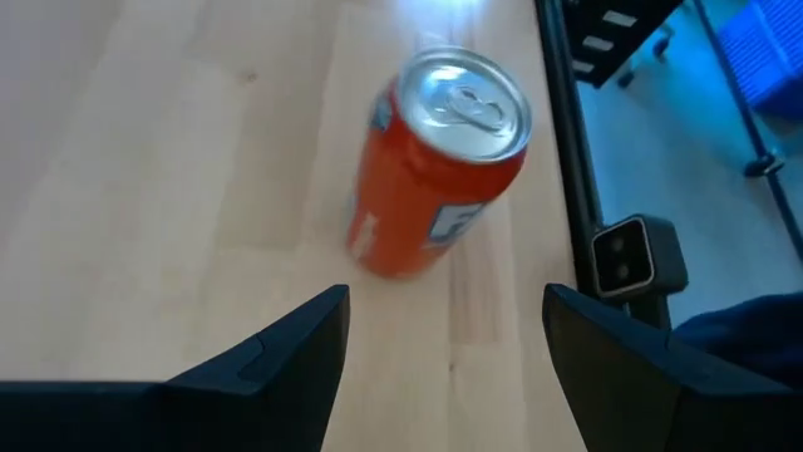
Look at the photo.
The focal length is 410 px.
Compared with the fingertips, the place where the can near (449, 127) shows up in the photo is higher.
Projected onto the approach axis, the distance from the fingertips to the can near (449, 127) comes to 0.054m.
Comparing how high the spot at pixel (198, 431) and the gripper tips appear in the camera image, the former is lower.
